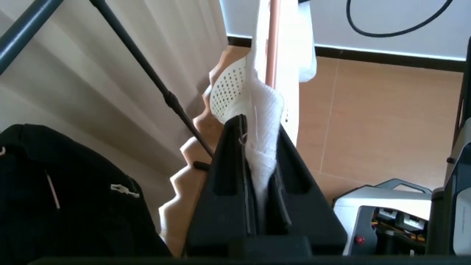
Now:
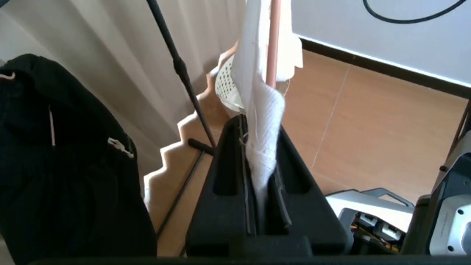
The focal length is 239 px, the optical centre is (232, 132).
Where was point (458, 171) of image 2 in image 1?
[466, 162]
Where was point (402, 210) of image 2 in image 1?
[420, 198]
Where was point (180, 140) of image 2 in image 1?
[187, 164]
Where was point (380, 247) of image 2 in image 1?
[404, 240]
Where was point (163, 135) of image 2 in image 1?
[169, 164]
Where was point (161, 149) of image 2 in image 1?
[171, 178]
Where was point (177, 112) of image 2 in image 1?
[177, 139]
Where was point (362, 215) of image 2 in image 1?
[381, 210]
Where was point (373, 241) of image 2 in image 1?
[397, 234]
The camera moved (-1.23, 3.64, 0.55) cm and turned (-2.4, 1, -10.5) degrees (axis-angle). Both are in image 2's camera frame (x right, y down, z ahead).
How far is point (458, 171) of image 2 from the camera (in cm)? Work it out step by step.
Same point in image 1: (466, 162)
Lens distortion: small
Corrected for the turn = (466, 162) rotated by (2.4, -1, 10.5) degrees = (448, 192)
Shift in y = 192 − 171 = 21 px
Pixels from centre = 192 − 132 = 60 px
Depth = (focal length × move down − pixels from centre × move ahead) / shift = (239 × 3.64 − 60 × 0.55) / 21 = (869.96 − 33) / 21 = 836.96 / 21 = 39.9 cm
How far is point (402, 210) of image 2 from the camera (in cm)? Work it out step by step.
Same point in image 1: (420, 198)
Lens distortion: small
Corrected for the turn = (420, 198) rotated by (2.4, -1, 10.5) degrees = (397, 218)
Shift in y = 218 − 210 = 8 px, too small to triangulate
Depth ≈ 95.5 cm
